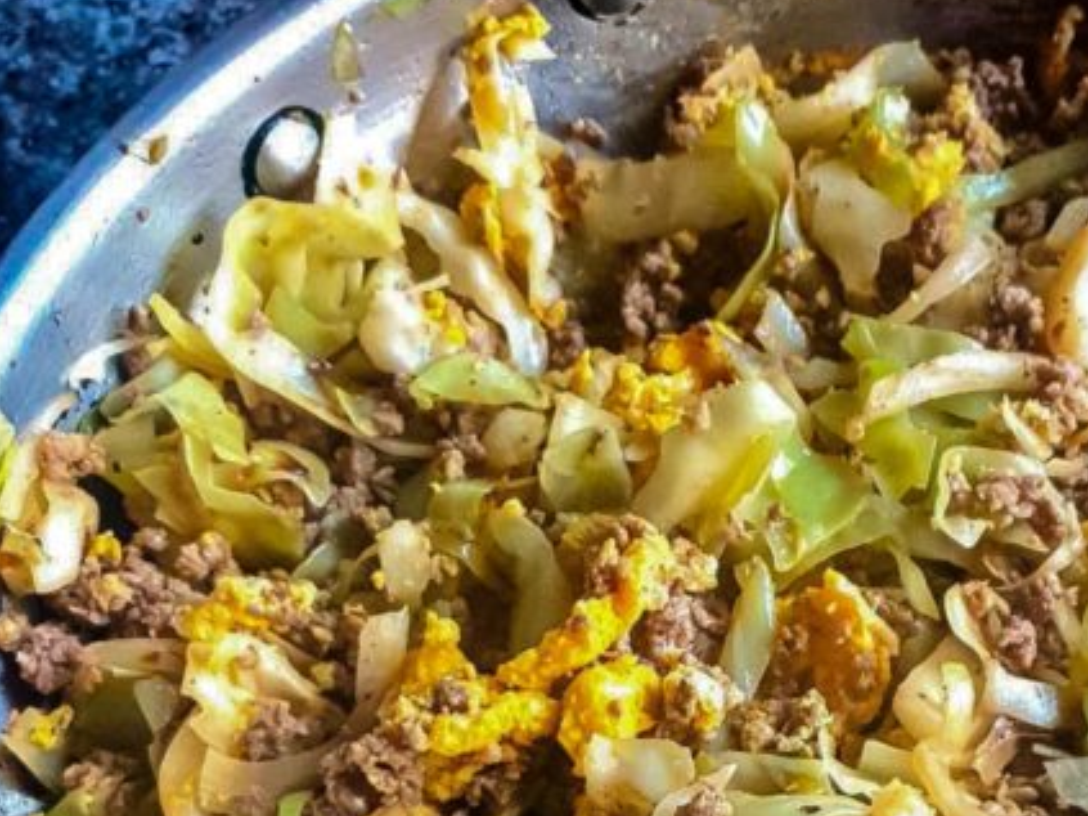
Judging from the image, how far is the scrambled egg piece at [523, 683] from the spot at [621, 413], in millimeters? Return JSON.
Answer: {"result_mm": 49}
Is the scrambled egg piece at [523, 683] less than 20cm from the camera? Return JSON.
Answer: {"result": false}
